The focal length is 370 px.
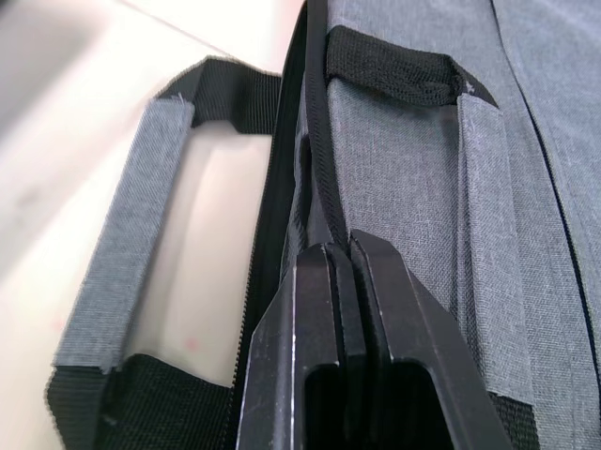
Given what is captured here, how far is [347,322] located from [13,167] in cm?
12.1

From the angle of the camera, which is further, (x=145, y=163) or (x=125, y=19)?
(x=125, y=19)

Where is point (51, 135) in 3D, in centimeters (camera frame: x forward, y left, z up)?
(12.7, 8.6, 3.1)

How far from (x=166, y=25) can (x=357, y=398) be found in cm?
17.6

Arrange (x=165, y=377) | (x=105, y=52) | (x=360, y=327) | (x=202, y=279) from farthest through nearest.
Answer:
(x=105, y=52) > (x=202, y=279) > (x=165, y=377) > (x=360, y=327)

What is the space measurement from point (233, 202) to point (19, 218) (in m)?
0.065

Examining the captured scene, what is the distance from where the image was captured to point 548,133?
0.457ft

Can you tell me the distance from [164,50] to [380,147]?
4.27 inches

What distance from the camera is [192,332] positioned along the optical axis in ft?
0.351

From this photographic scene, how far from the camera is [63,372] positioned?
0.274 ft

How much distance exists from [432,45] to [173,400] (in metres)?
0.157

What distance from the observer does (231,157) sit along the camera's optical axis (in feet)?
0.447

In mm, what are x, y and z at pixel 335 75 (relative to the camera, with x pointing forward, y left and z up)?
(120, -12, 49)

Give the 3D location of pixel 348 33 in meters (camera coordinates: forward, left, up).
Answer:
(0.127, -0.017, 0.066)

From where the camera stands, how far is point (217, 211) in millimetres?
126

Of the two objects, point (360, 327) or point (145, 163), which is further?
point (145, 163)

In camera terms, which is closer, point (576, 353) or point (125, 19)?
point (576, 353)

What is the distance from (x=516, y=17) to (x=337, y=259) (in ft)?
0.558

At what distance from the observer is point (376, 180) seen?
0.368ft

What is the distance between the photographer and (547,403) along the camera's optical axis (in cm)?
9.2

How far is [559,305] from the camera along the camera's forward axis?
105 millimetres

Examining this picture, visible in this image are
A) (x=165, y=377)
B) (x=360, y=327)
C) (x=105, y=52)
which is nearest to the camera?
(x=360, y=327)

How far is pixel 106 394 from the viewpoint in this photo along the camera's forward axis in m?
0.085
